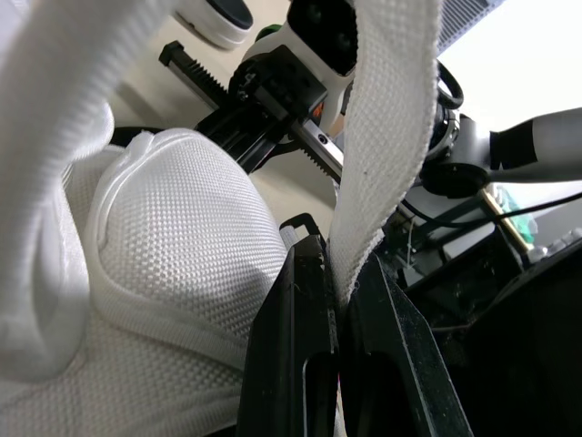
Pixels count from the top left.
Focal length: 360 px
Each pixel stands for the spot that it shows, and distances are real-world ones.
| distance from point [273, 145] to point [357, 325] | 0.132 metres |
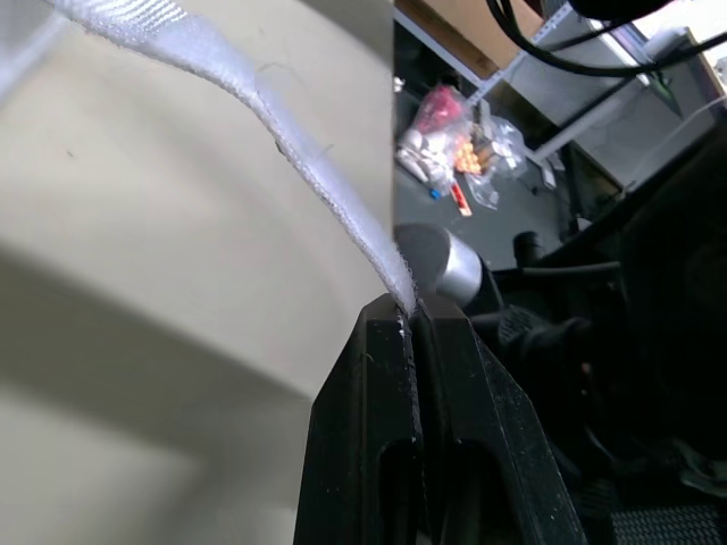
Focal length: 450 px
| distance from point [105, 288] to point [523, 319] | 0.269 metres |
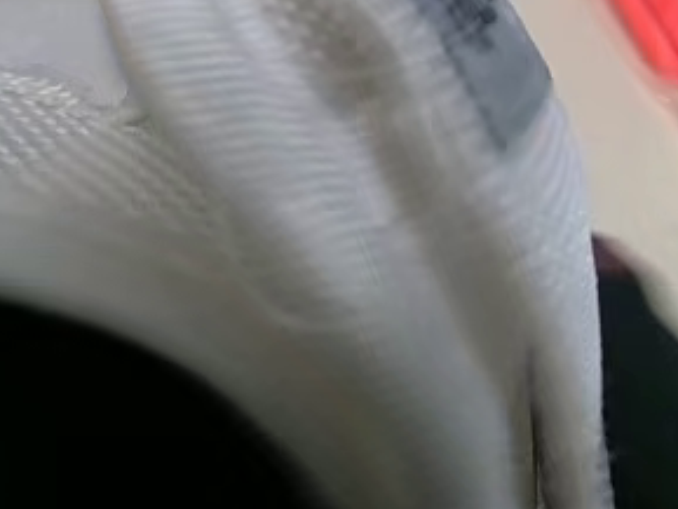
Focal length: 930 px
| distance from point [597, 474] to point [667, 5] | 0.304 metres |
